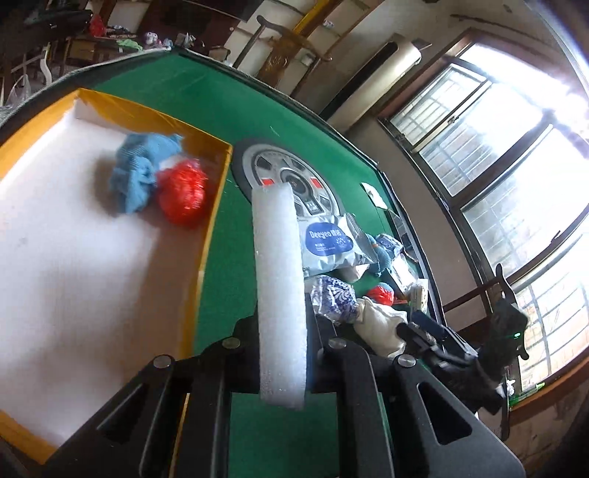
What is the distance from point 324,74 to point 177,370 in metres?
2.451

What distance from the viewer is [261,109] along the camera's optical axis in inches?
18.43

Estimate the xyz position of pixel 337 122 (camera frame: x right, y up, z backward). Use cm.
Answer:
(50.9, 114.6, -191.6)

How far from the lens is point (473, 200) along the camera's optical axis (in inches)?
39.58

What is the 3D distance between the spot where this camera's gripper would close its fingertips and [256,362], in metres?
0.063

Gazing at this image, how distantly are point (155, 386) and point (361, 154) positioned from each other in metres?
0.842

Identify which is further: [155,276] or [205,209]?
[205,209]

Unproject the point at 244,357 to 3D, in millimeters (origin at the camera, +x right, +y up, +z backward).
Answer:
(-14, -40, -71)

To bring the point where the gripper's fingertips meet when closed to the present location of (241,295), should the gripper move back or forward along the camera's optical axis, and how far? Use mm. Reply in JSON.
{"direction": "forward", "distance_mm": 66}

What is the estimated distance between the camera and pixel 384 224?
51.2 cm

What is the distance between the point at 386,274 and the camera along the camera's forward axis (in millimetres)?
358

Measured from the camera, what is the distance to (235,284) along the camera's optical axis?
0.199 metres

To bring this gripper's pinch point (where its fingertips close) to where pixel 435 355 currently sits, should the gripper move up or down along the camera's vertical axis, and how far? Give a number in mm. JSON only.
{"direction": "down", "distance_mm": 69}

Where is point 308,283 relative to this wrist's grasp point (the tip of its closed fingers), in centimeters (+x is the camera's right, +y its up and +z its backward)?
(2.6, -0.7, -9.7)

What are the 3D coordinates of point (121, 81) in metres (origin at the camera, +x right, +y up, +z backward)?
(-0.284, 0.282, -0.242)

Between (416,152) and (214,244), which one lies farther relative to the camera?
(416,152)

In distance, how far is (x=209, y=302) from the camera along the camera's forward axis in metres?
0.175

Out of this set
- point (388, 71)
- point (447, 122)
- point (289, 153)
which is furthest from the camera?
point (388, 71)

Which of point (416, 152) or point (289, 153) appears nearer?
point (289, 153)

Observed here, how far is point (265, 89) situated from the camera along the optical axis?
1.859ft

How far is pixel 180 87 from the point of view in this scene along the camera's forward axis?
1.084 ft

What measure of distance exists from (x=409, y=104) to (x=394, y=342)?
239.6 cm

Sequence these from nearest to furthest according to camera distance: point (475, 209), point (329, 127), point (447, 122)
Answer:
point (329, 127), point (475, 209), point (447, 122)

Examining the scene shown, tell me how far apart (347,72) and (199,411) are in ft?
8.168

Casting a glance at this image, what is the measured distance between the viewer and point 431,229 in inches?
44.66

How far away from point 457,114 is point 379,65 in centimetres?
79.8

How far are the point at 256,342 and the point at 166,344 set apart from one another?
96 millimetres
